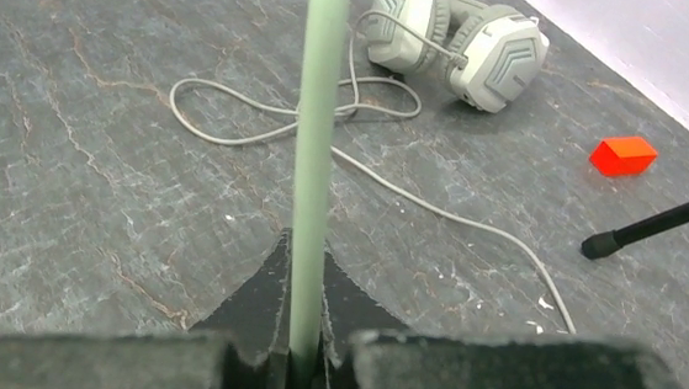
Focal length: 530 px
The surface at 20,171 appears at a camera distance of 34 centimeters.
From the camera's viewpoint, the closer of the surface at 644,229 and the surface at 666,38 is the surface at 644,229.
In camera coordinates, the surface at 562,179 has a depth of 49 centimeters.
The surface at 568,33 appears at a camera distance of 75 centimeters.
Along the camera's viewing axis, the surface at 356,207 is 40 centimeters out.
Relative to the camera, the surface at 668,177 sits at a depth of 54 centimeters.
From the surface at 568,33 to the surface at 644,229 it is 44 centimeters.
